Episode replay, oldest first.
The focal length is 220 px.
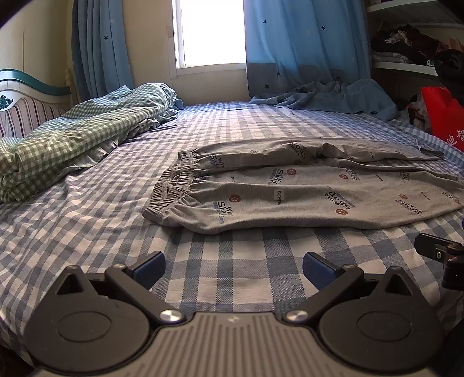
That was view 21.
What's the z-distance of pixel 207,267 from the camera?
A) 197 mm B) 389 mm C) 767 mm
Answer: A) 197 mm
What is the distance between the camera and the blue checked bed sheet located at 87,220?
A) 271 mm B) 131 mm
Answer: A) 271 mm
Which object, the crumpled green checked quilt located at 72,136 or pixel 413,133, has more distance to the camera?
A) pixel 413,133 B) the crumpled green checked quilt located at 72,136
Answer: A) pixel 413,133
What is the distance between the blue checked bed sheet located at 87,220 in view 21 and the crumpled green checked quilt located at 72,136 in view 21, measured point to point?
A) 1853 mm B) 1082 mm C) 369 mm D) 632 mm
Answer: C) 369 mm
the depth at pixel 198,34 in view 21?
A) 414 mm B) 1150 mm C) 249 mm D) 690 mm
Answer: B) 1150 mm
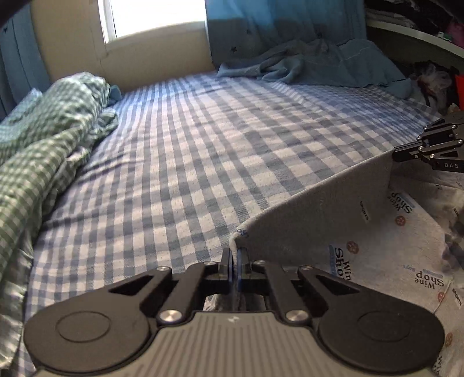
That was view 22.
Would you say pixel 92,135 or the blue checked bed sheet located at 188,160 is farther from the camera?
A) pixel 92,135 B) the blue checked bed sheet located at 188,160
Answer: A) pixel 92,135
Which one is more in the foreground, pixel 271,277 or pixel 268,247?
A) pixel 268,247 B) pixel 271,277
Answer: B) pixel 271,277
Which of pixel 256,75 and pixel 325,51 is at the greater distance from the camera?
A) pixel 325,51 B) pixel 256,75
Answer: A) pixel 325,51
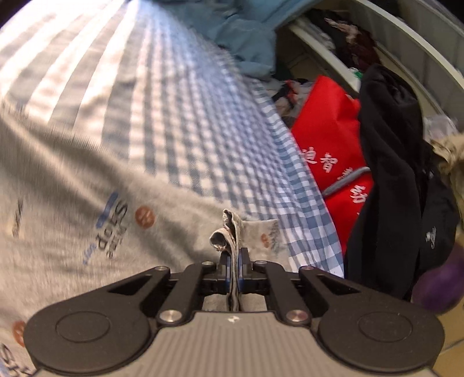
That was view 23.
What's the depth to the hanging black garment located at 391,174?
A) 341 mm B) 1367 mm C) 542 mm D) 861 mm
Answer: A) 341 mm
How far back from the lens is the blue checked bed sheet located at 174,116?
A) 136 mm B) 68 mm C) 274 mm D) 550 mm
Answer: C) 274 mm
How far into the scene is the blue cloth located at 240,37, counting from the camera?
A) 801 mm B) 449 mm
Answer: A) 801 mm
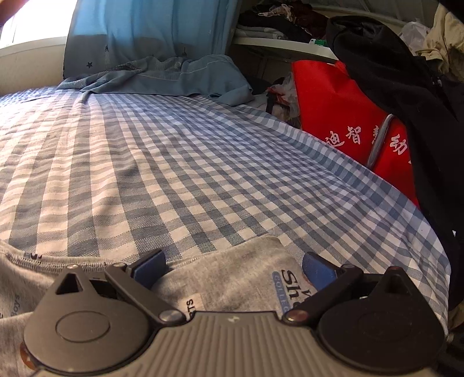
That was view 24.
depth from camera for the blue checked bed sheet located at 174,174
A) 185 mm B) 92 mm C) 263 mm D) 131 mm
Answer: C) 263 mm
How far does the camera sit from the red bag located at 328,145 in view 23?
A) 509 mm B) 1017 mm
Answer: A) 509 mm
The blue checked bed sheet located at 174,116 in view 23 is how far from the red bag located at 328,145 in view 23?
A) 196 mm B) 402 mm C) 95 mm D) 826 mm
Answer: B) 402 mm
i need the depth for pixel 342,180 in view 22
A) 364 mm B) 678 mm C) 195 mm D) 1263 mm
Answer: C) 195 mm
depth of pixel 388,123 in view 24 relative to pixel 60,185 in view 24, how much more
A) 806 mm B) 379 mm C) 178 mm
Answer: C) 178 mm
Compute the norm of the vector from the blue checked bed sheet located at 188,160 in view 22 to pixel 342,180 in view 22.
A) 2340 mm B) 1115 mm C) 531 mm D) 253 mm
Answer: D) 253 mm
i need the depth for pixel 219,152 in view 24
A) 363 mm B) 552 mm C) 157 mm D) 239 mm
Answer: A) 363 mm
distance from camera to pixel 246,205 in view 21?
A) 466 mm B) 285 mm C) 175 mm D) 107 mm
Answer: B) 285 mm
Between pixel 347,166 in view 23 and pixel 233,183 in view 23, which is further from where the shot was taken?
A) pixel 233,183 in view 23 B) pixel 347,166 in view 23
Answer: B) pixel 347,166 in view 23
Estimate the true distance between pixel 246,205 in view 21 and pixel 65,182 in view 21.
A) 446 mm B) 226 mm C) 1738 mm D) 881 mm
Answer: A) 446 mm
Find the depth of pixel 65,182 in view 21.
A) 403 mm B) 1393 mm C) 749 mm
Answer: A) 403 mm
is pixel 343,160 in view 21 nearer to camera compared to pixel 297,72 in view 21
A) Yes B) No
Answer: A) Yes
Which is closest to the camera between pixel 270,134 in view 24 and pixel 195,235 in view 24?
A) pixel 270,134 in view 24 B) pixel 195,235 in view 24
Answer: B) pixel 195,235 in view 24
